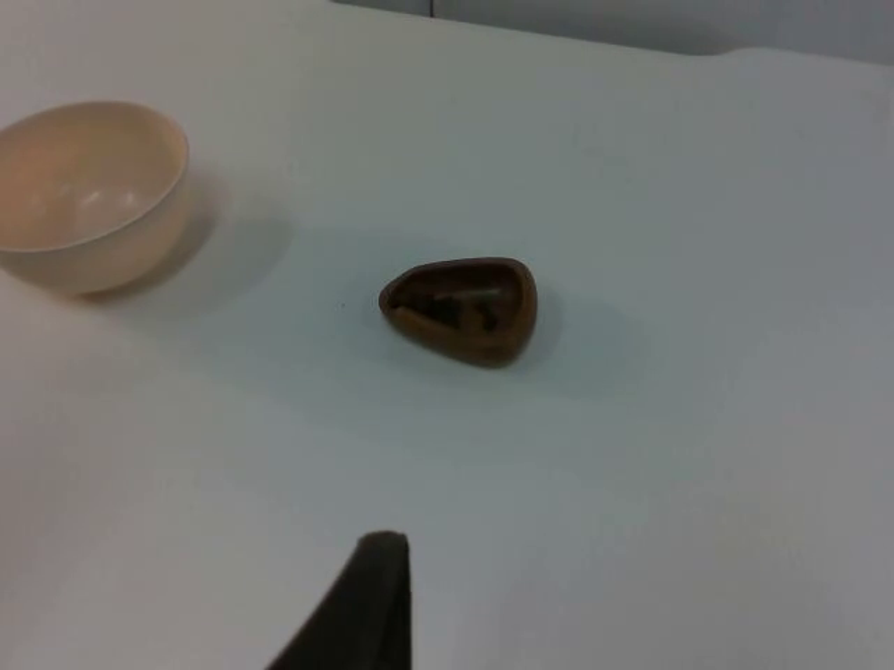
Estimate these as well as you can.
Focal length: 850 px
the cup or the bowl nearer camera:
the cup
the cup estimated length:
9 cm
